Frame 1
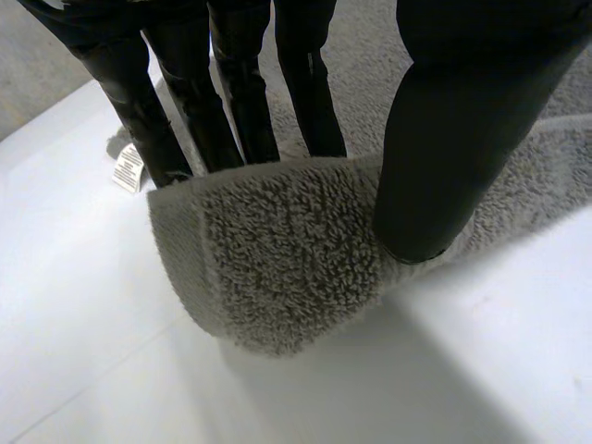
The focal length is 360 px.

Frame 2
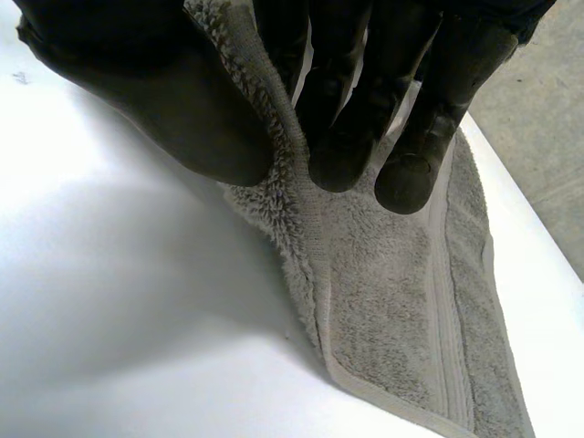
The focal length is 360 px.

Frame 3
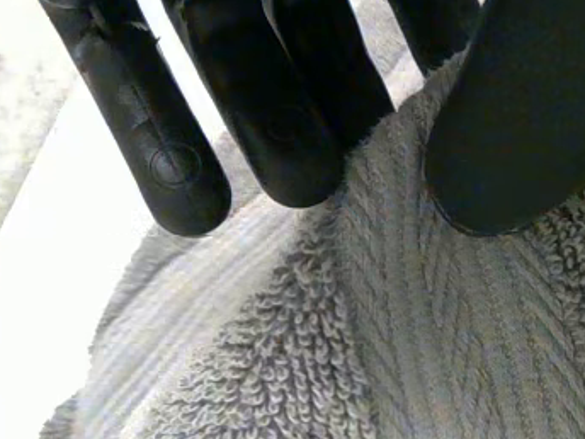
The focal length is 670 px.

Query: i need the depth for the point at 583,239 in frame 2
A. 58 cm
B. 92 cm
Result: A
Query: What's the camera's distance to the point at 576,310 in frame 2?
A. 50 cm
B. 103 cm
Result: A
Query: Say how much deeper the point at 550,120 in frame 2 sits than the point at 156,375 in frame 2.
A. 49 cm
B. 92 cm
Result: A
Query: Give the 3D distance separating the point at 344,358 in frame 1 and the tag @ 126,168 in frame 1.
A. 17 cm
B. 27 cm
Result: B
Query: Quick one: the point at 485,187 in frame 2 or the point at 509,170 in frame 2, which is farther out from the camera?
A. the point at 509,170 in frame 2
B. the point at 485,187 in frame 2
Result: A
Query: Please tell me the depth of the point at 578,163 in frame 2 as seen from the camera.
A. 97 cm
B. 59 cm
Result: B
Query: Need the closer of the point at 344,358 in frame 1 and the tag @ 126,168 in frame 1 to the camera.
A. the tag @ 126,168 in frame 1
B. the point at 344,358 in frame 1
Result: B
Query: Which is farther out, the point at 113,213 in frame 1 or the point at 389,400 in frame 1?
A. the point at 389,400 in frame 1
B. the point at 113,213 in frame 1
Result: B
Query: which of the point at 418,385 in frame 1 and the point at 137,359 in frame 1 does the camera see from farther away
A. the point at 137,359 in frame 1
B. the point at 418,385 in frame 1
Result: A
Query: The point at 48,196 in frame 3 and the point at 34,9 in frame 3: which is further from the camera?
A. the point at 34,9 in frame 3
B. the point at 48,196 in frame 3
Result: A
